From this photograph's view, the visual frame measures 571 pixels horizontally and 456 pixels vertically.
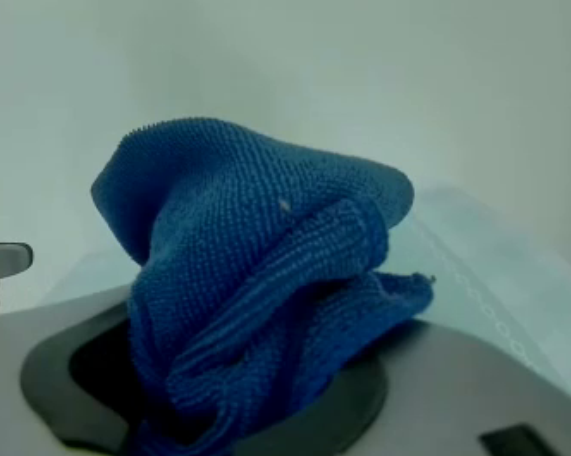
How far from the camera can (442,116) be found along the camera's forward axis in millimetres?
443

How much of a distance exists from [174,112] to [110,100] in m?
0.143

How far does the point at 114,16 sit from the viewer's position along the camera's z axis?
296 mm

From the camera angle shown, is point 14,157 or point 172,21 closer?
point 172,21

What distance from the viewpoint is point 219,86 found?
1.282 ft

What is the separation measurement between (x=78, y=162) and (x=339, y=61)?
57.7 cm

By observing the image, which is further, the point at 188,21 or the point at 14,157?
the point at 14,157

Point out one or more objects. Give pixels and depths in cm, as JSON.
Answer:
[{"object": "cloth", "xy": [255, 258], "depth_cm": 6.5}]

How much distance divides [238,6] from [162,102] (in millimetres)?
224

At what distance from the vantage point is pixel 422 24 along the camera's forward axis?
1.177ft

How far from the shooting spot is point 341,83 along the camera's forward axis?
15.88 inches

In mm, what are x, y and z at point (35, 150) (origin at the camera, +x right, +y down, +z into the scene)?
(-573, -144, 404)

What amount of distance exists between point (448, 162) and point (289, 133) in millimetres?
317

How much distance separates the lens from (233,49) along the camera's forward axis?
14.12 inches

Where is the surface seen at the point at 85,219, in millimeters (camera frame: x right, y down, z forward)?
(-454, 7, 494)

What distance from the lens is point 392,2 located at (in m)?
0.337

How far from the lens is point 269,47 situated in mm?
363
